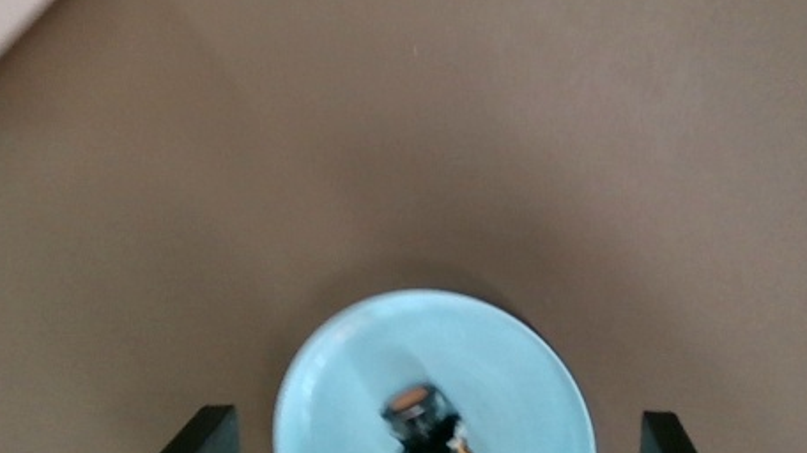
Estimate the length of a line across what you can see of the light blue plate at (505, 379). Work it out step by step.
Real size ≈ 18.7 cm
Opposite edges: (275, 445), (593, 445)
Size in the image = 593 − 275 = 318 px
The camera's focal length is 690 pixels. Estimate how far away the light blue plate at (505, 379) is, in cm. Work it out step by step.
Distance = focal length × real size / size in the image = 690 × 18.7 / 318 = 40.6 cm
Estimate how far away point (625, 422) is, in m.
0.391
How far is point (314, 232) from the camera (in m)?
0.408
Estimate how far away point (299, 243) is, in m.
0.410
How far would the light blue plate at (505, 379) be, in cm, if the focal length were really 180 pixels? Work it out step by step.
Distance = focal length × real size / size in the image = 180 × 18.7 / 318 = 10.6 cm
